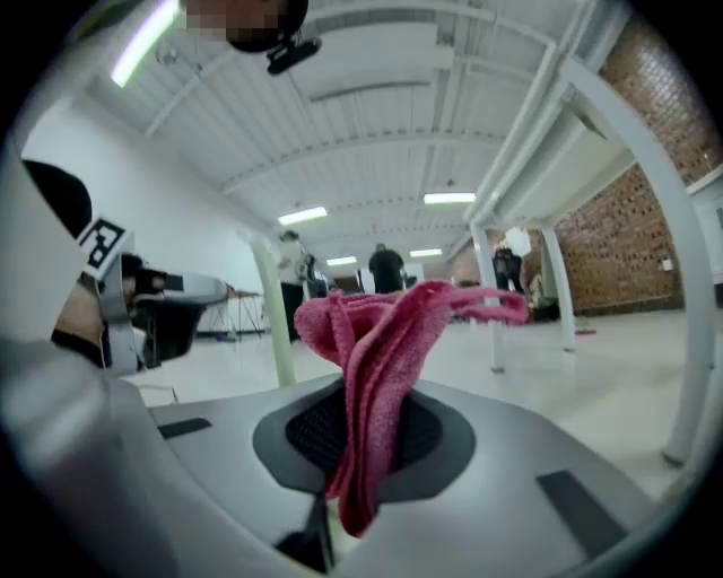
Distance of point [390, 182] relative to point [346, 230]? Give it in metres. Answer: Approx. 2.19 metres
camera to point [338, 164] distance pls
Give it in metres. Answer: Approx. 2.59 metres
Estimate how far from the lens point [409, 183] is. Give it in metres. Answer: Approx. 3.12 metres
